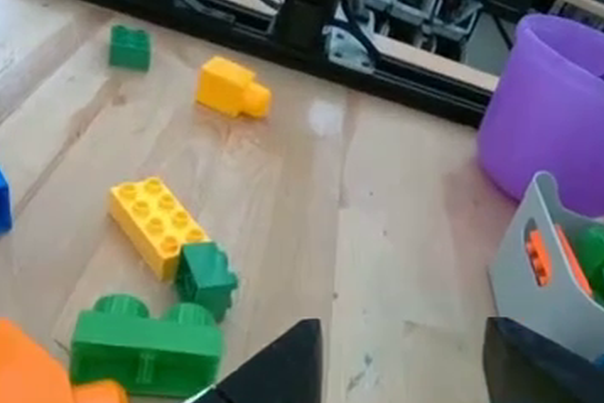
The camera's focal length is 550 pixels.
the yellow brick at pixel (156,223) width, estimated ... 3.6 centimetres.
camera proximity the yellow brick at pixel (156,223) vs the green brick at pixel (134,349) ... The green brick.
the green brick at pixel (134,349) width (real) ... 3.6 centimetres.
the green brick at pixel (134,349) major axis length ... 6.2 centimetres.
